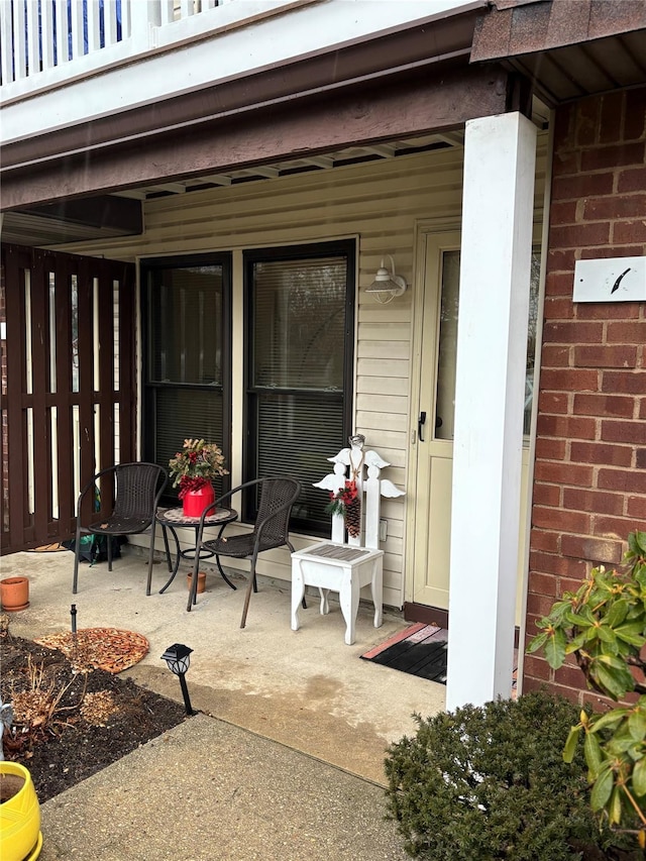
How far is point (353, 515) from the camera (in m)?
4.20
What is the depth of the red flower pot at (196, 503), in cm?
457.4
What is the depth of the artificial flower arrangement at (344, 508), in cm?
419.1
